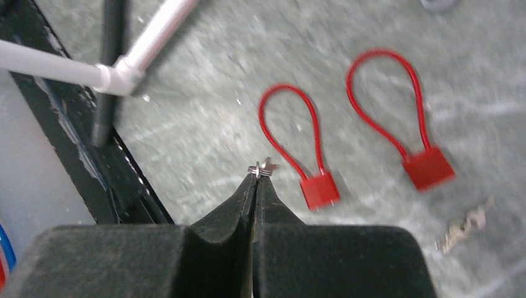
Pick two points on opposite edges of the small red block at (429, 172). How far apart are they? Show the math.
True size ≈ 2.9 cm
Edge pixels: (421, 153), (435, 184)
Size in the image = √((435 - 421)² + (184 - 153)²) = 34 px
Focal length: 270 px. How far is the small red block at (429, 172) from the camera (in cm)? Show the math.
Distance from the camera = focal length × true size / size in the image = 270 × 2.9 / 34 = 23.0 cm
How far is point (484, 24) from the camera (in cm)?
23.3
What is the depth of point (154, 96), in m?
0.361
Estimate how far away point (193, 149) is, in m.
0.343
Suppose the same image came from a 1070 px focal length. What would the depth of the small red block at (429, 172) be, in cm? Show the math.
Distance from the camera = focal length × true size / size in the image = 1070 × 2.9 / 34 = 91.3 cm
